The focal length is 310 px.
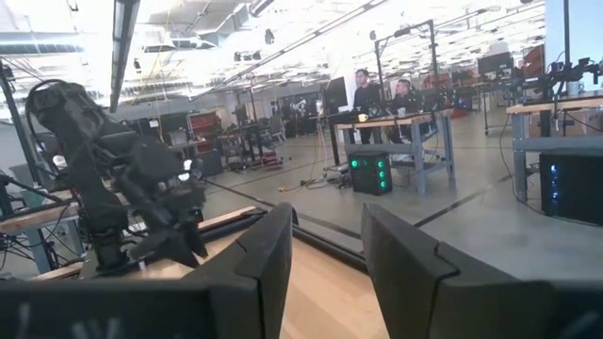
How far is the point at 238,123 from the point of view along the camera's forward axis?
5007 mm

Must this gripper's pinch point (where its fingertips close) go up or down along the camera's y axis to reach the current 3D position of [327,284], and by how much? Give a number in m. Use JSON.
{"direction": "down", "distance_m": 0.167}

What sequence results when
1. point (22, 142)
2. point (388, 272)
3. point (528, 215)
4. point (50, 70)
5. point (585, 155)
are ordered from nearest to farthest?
point (388, 272)
point (585, 155)
point (528, 215)
point (22, 142)
point (50, 70)

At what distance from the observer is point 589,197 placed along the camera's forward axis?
2.042 metres

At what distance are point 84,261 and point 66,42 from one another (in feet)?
15.105

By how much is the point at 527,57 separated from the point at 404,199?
2.131m

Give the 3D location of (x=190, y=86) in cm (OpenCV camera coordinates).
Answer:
(-172.5, -126.6, 477.6)

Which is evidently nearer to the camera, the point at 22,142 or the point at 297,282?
the point at 297,282

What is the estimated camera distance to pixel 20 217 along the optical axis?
4.884ft

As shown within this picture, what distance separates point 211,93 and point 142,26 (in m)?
1.331

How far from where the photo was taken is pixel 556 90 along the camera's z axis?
263.2 cm

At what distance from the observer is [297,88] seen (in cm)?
494.0

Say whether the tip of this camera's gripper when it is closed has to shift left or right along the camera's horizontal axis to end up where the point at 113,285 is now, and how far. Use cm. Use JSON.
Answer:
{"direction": "left", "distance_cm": 3.3}

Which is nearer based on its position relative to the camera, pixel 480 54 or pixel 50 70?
pixel 480 54

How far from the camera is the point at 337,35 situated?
454.6 cm

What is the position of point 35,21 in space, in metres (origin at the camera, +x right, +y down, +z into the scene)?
(-3.302, -1.812, 3.782)

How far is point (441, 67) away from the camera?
12.848 ft

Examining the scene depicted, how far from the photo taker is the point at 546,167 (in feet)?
7.529

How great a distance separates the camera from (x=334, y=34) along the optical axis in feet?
14.965

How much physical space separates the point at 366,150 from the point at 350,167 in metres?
0.270

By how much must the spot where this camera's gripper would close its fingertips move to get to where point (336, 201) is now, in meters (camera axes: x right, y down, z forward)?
(0.394, 0.366, 3.387)

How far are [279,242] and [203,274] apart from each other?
2.2cm

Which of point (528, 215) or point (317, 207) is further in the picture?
point (317, 207)

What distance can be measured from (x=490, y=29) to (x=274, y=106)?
121.65 inches

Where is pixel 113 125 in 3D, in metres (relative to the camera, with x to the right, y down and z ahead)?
(-0.328, -0.072, 0.531)

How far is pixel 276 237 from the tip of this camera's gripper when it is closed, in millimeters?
35

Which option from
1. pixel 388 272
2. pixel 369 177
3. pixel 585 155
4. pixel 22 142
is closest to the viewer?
pixel 388 272
